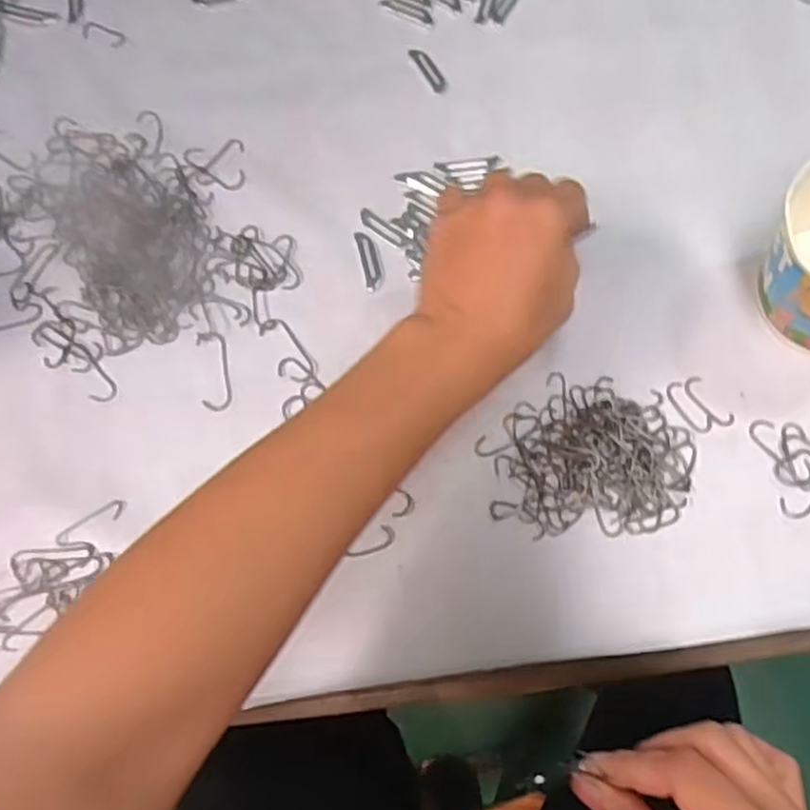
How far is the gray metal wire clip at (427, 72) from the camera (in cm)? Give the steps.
Opposite edges: (414, 49), (444, 92)
Real size ≈ 3.5 cm
Apparent size = √((444 - 414)² + (92 - 49)²) = 52 px
Focal length ≈ 740 px
Distance = focal length × real size / apparent size = 740 × 3.5 / 52 = 49.8 cm
